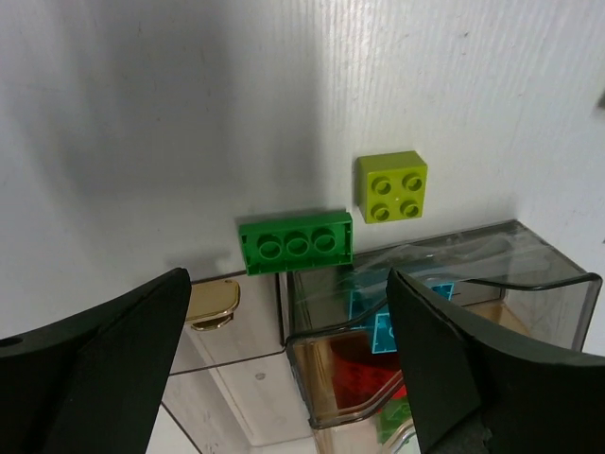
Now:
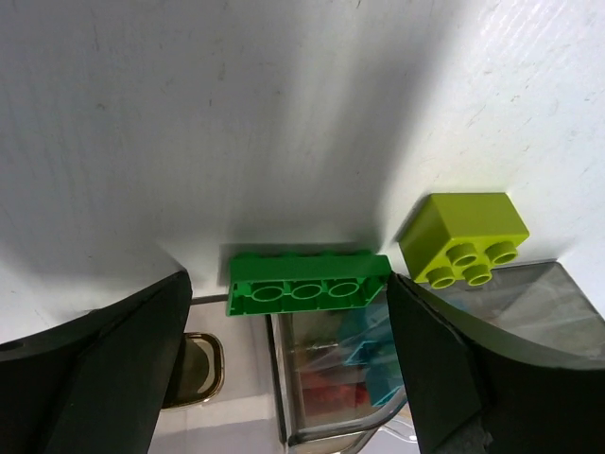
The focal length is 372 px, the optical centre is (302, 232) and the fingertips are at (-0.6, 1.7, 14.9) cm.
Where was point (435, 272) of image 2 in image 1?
[374, 208]
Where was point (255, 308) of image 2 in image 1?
[266, 266]
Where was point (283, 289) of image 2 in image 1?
[280, 245]
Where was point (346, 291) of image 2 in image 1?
[328, 247]
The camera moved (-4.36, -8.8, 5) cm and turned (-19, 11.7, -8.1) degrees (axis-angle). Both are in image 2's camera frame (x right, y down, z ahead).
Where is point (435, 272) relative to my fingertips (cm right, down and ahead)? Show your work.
Same point in image 1: (374, 208)
Lens distortion: small
With the camera's turn undone = (374, 208) rotated by (19, -11.7, 8.1) degrees = (311, 84)
Disparity in y = 84 - 272 = -188 px
Pixels from centre = 84 - 232 = -148 px
Depth = (focal length · move down - pixels from centre · move ahead) / disparity = (372 · (-8.8) - (-148) · 5) / (-188) = (-3273.6 - (-740)) / (-188) = -2533.6 / (-188) = 13.5 cm
Right of the camera = (x - centre x) · depth / focal length = (435 - 302) · 13.5 / 372 = 4.8 cm
Down from the camera = (y - centre y) · depth / focal length = (272 - 232) · 13.5 / 372 = 1.5 cm
Offset = (right, down, depth) - fingertips = (4.8, 1.5, 13.5) - (-0.6, 1.7, 14.9) = (5.4, -0.2, -1.4) cm
Is that point where the fingertips would close? no
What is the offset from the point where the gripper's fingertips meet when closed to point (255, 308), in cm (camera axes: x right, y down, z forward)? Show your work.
Same point in image 1: (266, 266)
Lens distortion: small
With the camera's turn undone = (266, 266) rotated by (19, -11.7, 8.1) degrees = (188, 128)
Disparity in y = 128 - 308 = -180 px
Pixels from centre = 128 - 232 = -104 px
Depth = (focal length · move down - pixels from centre · move ahead) / disparity = (372 · (-8.8) - (-104) · 5) / (-180) = (-3273.6 - (-520)) / (-180) = -2753.6 / (-180) = 15.3 cm
Right of the camera = (x - centre x) · depth / focal length = (255 - 302) · 15.3 / 372 = -1.9 cm
Down from the camera = (y - centre y) · depth / focal length = (308 - 232) · 15.3 / 372 = 3.1 cm
Offset = (right, down, depth) - fingertips = (-1.9, 3.1, 15.3) - (-0.6, 1.7, 14.9) = (-1.3, 1.4, 0.4) cm
Is that point where the fingertips would close? maybe
